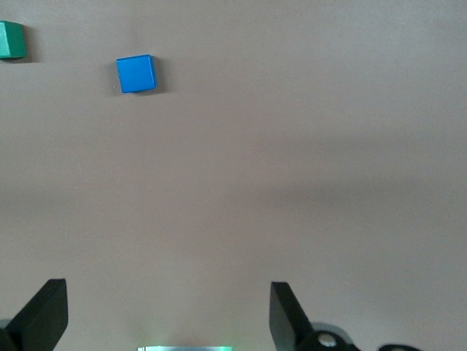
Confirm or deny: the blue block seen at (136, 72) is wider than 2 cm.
Yes
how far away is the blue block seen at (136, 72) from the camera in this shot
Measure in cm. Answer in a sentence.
From the viewpoint of this photo, the blue block seen at (136, 72) is 51 cm away.
